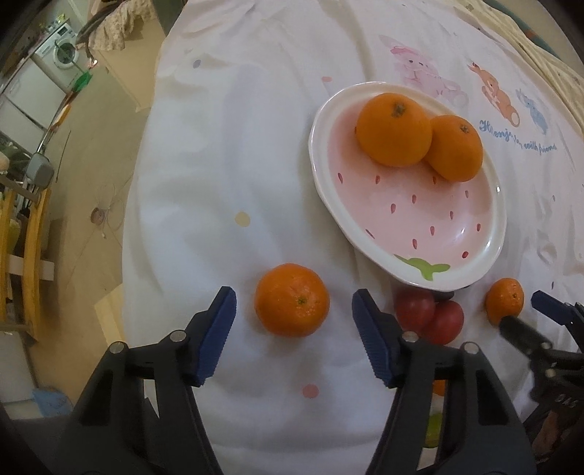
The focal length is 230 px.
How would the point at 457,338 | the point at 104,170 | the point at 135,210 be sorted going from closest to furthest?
the point at 457,338 → the point at 135,210 → the point at 104,170

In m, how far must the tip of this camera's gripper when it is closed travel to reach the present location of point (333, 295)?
0.03

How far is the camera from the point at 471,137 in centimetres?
13.2

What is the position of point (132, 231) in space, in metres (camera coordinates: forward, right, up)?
(0.168, -0.147, 0.003)

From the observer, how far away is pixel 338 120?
0.550 ft

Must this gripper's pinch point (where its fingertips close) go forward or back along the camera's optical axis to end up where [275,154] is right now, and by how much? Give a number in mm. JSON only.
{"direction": "forward", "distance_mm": 30}

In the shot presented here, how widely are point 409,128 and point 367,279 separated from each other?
11.3 centimetres

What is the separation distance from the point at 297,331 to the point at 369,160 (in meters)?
0.14

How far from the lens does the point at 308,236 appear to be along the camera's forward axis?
14.9cm

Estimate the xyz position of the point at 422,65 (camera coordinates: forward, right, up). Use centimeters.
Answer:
(20.8, 18.0, 23.6)

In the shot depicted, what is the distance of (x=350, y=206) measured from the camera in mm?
158

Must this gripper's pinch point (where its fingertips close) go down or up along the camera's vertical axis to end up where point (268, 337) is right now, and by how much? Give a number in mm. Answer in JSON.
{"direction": "down", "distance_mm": 30}

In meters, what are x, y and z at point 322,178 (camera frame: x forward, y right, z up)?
(0.148, 0.020, 0.038)

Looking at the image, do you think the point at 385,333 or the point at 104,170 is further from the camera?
the point at 104,170

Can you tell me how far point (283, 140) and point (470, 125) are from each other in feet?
0.56

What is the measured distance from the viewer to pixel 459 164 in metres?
0.14

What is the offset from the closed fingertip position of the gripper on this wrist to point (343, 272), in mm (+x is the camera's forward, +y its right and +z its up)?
(15, 34, 10)

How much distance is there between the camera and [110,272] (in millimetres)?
645

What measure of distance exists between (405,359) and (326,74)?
0.25 meters

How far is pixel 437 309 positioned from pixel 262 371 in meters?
0.13

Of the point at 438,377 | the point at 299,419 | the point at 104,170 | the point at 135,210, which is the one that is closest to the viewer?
the point at 438,377

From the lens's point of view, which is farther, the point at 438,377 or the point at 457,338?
the point at 457,338

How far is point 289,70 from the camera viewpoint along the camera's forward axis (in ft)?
0.60

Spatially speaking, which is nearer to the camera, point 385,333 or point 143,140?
point 385,333

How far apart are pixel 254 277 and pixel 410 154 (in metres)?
0.14

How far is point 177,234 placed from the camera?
13.9cm

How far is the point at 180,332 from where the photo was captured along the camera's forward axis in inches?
2.93
